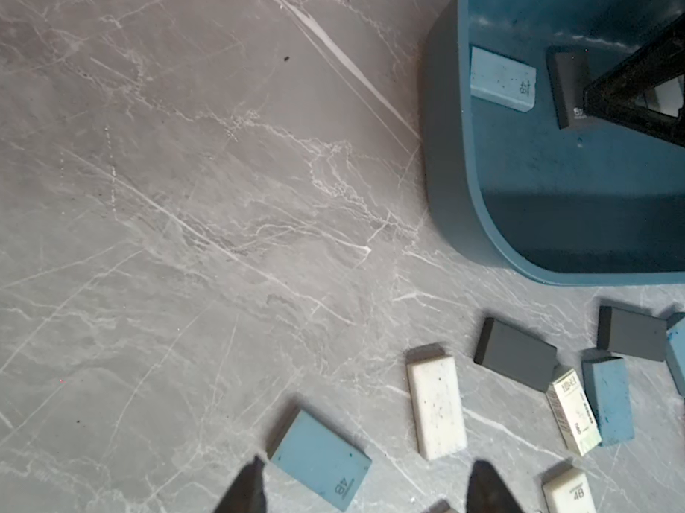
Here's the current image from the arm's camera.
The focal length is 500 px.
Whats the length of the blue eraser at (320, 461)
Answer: about 43 millimetres
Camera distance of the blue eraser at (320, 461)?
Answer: about 232 millimetres
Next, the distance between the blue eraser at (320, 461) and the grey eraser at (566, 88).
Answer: about 242 millimetres
